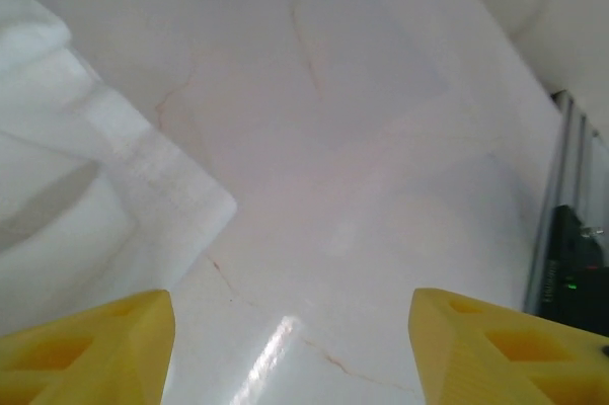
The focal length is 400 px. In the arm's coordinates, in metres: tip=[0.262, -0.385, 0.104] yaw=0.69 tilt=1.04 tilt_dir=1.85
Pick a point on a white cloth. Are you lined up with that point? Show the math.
White cloth: pixel (85, 212)
Going straight down, the gripper lands at: (176, 330)
Gap right in the image ≈ -0.041 m
Gap up in the image ≈ 0.039 m
Image right, in the arm's axes = (cos(yaw), sin(yaw)) = (cos(0.69), sin(0.69)) = (0.771, 0.637)
Image up, in the arm's axes = (-sin(yaw), cos(yaw)) = (-0.637, 0.771)
Move = gap right × image right + gap up × image up = -0.041 × (0.771, 0.637) + 0.039 × (-0.637, 0.771) = (-0.056, 0.004) m
Goal = tip + move = (0.262, -0.385) + (-0.056, 0.004) = (0.206, -0.381) m
Length of the move = √((-0.056)² + 0.004²) = 0.056 m
Lined up (within 0.02 m)? 0.056 ≥ 0.02, so no
